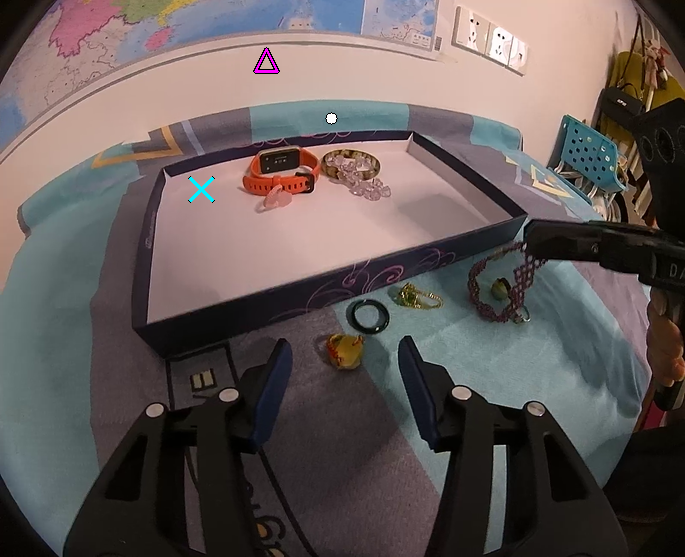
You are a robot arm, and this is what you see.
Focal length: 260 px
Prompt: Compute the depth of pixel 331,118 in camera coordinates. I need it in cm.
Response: ~33 cm.

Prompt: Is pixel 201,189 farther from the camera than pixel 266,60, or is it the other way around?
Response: Pixel 266,60.

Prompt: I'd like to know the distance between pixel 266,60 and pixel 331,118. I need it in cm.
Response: ~13 cm.

